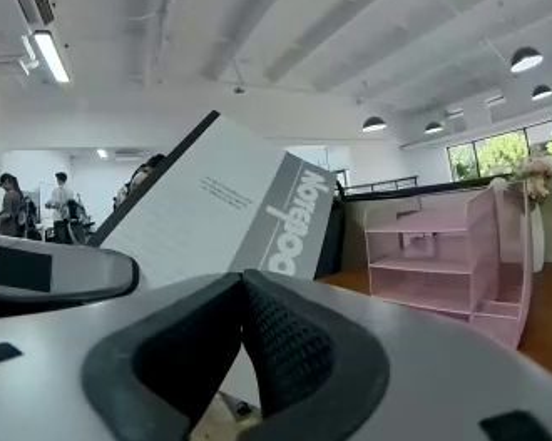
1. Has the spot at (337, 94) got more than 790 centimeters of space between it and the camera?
No
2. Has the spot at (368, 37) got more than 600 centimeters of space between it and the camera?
No
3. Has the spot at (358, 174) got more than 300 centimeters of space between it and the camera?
Yes
